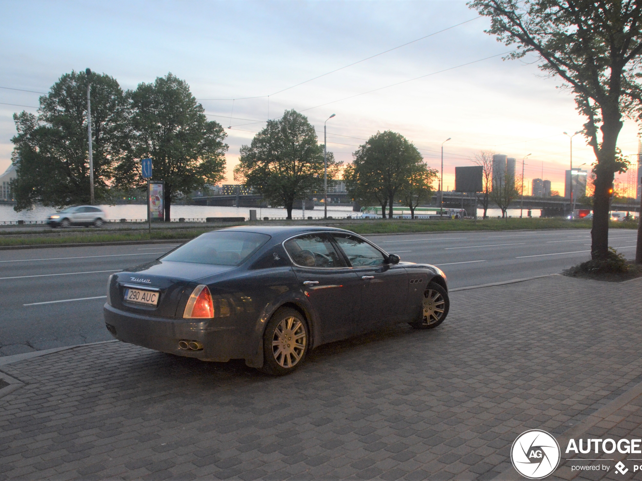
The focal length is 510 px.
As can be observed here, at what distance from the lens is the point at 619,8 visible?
11.4 meters

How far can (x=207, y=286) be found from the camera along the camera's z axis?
4487 mm

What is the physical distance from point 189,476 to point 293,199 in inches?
2301

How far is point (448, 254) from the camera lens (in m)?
18.1

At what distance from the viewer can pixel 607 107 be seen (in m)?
12.3

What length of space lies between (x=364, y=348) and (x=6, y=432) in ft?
11.8

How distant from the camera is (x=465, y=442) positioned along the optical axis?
354cm

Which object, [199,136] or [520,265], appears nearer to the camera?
[520,265]

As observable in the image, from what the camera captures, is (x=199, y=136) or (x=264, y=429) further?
(x=199, y=136)

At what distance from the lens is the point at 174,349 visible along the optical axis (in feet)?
14.8

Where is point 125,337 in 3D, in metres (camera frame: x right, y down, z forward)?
(-1.86, 0.92, 4.85)

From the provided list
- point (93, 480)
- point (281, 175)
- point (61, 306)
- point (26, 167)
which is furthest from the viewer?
point (281, 175)

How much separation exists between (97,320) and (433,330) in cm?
476

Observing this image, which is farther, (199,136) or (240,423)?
(199,136)

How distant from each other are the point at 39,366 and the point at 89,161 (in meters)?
41.0

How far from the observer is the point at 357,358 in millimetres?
5559

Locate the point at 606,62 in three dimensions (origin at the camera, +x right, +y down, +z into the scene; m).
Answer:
(7.13, -4.45, 12.54)

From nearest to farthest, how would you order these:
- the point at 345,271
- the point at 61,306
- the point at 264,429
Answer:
1. the point at 264,429
2. the point at 345,271
3. the point at 61,306

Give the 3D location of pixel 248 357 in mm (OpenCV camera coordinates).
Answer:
(-662, 1076, 4679)

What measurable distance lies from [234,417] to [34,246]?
61.2 ft

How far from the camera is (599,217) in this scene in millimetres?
12760

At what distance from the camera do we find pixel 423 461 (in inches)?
129

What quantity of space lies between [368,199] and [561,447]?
237ft
